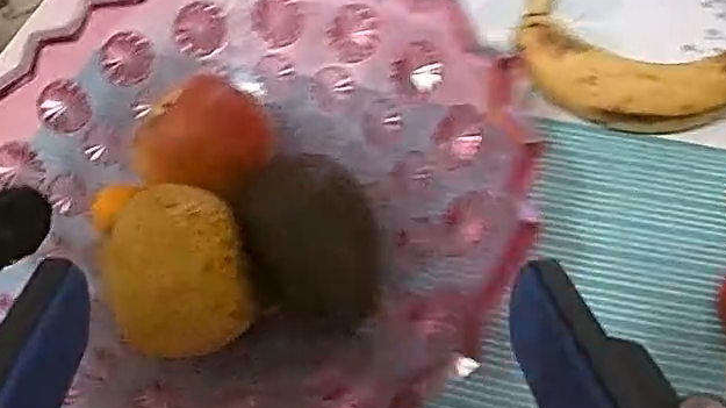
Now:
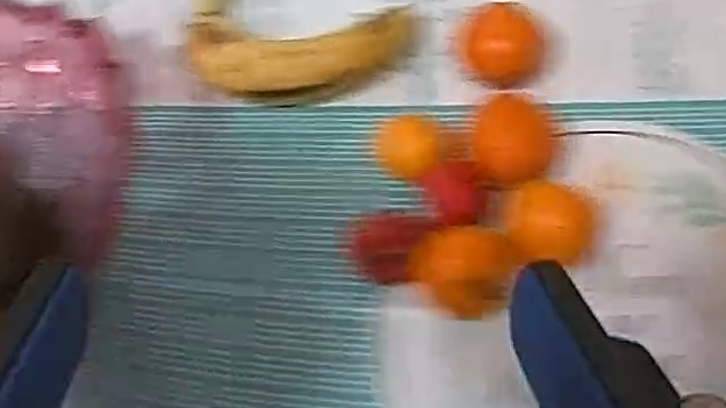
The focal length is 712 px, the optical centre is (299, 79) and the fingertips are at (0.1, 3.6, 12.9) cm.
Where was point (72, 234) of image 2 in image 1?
[385, 236]
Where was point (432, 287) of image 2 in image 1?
out of view
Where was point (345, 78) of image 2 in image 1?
[698, 113]
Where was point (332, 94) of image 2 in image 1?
[673, 128]
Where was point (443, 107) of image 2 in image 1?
out of view
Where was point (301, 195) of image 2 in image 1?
[649, 231]
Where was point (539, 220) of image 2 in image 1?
out of view
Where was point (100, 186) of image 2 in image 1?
[433, 188]
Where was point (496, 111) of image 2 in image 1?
out of view
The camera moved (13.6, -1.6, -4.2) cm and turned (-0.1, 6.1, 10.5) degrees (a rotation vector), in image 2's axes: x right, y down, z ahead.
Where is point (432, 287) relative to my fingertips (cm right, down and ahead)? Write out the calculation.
Match in image 1: out of view, so can't triangulate
Depth ~ 27.8 cm
Right of the camera ~ 5.4 cm
Down from the camera ~ 8.5 cm
From the fingertips = (right, down, depth) - fingertips = (5.4, 8.5, 27.8) - (0.1, 3.6, 12.9) = (5.3, 4.9, 14.9) cm
Between the fingers? no
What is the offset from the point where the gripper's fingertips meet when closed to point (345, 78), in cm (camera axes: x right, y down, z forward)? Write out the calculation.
Match in image 1: (698, 113)
Lens distortion: too large to triangulate
Depth ~ 37.2 cm
Right of the camera = (x - centre x) * depth / focal length = (345 - 299) * 37.2 / 712 = 2.4 cm
Down from the camera = (y - centre y) * depth / focal length = (78 - 79) * 37.2 / 712 = -0.1 cm
From the fingertips = (right, down, depth) - fingertips = (2.4, -0.1, 37.2) - (0.1, 3.6, 12.9) = (2.3, -3.7, 24.3) cm
Between the fingers? no
